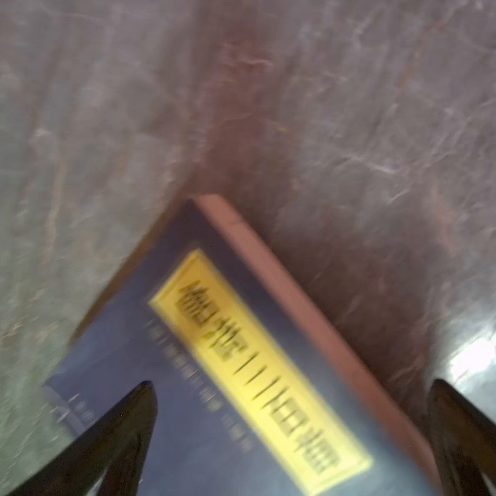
Prompt: Must the jaws be moved left so they line up with the yellow label @ (238, 354)?
Response: Yes

Prompt: Find the depth of the navy book @ (280, 419).
Response: About 4.3 inches

Prompt: The navy book @ (280, 419) is the target. How far do I shift sideways and vertically to align?
Response: Left: 0.1 inches, down: 0.8 inches

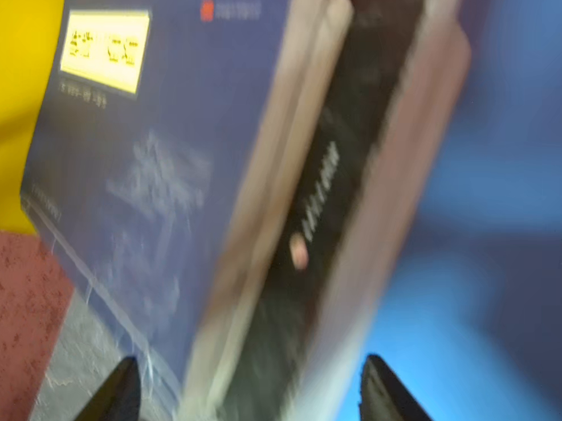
Prompt: Must the jaws be moved left so they line up with the yellow label @ (108, 36)?
Response: Yes

Prompt: Find the depth of the yellow label @ (108, 36).
Response: About 7.3 inches

Prompt: The labelled navy book @ (191, 74) is the target. How far do I shift sideways and vertically to align?
Response: Left: 0.7 inches, up: 2.1 inches

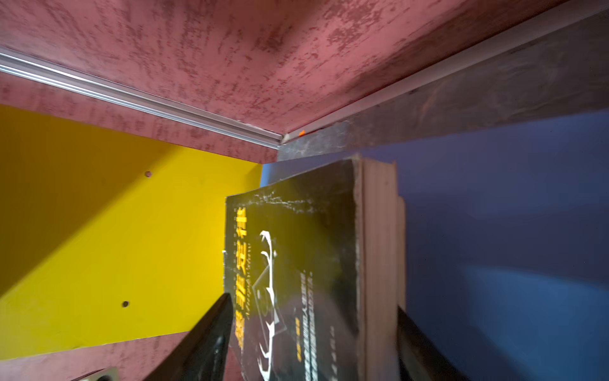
Prompt: Find the depth of the black book @ (316, 257).
Response: About 3.5 inches

Prompt: The black book @ (316, 257) is the target. How far do I shift sideways and vertically to align?
Response: Right: 0.3 inches, up: 0.9 inches

